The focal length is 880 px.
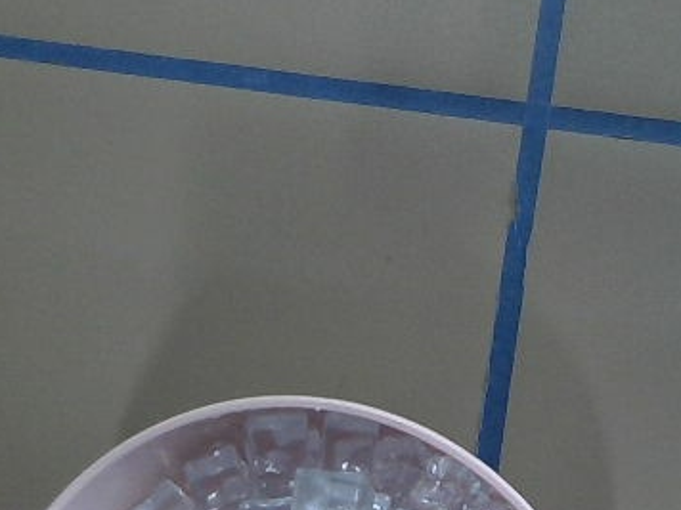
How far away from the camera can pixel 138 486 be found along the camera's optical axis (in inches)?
13.05

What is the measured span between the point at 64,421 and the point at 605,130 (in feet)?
0.858

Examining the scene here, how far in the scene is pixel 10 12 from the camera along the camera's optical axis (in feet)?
1.322

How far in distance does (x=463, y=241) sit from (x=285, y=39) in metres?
0.117

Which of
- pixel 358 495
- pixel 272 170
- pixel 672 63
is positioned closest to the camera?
pixel 358 495

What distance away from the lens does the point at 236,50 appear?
0.384m

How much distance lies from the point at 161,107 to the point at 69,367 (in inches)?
4.68

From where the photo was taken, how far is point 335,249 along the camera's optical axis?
0.377m

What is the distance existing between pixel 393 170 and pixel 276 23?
0.082 metres

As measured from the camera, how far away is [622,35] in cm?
35.4

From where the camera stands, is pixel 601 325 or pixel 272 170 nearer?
pixel 601 325

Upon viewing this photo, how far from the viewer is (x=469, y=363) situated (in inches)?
14.45

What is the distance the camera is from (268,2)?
1.252 feet

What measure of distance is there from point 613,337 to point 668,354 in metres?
0.023

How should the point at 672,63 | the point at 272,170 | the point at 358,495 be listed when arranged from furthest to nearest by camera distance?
the point at 272,170
the point at 672,63
the point at 358,495

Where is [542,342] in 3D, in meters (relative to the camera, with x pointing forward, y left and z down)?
(0.361, -0.083, 0.036)

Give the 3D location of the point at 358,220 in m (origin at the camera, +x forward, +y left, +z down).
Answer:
(0.375, -0.008, -0.015)

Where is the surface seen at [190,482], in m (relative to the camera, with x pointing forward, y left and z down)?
(0.342, 0.055, 0.084)

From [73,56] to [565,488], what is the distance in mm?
280

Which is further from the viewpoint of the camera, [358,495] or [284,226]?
[284,226]

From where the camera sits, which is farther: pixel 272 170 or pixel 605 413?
pixel 272 170

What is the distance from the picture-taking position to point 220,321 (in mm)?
386

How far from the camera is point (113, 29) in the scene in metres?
0.394
